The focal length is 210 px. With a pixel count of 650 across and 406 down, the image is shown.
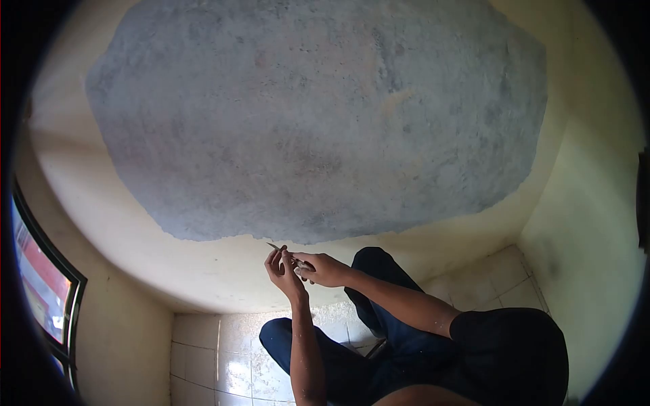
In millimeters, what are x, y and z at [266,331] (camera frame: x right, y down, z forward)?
(-183, 362, 476)

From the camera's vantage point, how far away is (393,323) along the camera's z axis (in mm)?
431

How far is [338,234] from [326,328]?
705 millimetres

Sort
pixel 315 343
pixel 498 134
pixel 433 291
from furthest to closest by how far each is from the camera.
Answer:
pixel 433 291 > pixel 498 134 > pixel 315 343

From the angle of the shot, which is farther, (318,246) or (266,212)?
(318,246)

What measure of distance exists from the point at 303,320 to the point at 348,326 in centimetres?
69.5

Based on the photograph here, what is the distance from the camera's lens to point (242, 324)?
3.594 feet

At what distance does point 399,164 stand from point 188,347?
69.39 inches

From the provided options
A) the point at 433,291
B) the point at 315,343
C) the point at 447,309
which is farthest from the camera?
the point at 433,291

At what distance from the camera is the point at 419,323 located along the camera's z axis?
369mm

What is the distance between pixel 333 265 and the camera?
1.488ft

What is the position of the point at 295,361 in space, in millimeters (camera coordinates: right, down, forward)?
(-86, 372, 376)

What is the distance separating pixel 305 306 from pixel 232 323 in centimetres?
102.9

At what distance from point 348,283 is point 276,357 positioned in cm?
30.4

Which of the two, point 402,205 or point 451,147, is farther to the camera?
point 402,205

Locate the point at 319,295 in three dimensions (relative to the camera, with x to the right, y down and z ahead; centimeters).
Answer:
(-7.1, 53.1, 108.5)

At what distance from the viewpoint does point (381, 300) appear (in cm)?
40.6

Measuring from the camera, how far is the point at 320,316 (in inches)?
42.52

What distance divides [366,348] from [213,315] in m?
1.094

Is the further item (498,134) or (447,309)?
(498,134)

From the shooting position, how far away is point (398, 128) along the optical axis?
1.456 ft

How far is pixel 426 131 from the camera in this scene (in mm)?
452

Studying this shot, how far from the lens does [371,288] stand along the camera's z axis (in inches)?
16.36
